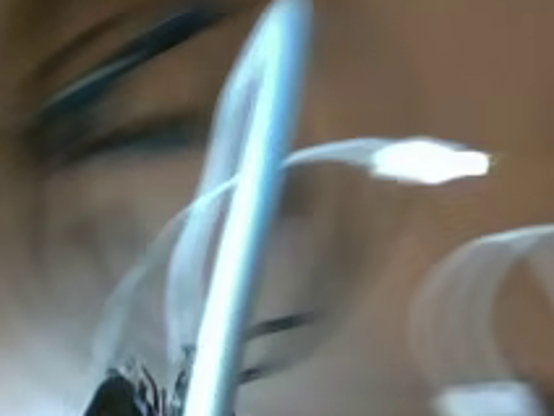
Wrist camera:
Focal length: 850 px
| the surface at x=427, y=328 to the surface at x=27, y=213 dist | 204 millimeters |
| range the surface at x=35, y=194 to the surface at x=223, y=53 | 122 millimeters |
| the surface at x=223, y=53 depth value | 423 millimeters |
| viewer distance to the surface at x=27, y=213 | 430 millimeters |
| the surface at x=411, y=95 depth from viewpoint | 402 millimeters |
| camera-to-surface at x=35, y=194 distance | 431 millimeters |
